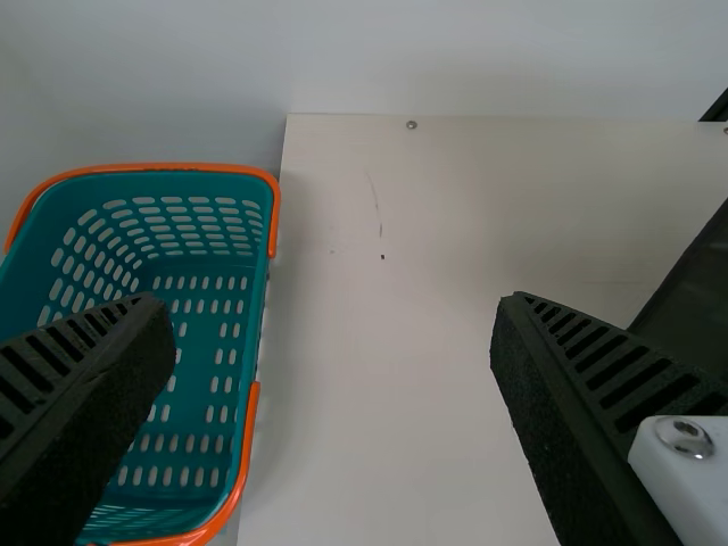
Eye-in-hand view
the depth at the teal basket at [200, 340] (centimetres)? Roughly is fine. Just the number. 60
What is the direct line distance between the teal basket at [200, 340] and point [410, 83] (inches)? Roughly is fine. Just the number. 17
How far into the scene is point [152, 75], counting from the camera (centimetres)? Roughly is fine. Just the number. 55
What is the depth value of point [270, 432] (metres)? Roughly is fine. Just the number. 0.42
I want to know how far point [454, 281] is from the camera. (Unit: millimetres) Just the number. 491
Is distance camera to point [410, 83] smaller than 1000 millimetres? yes
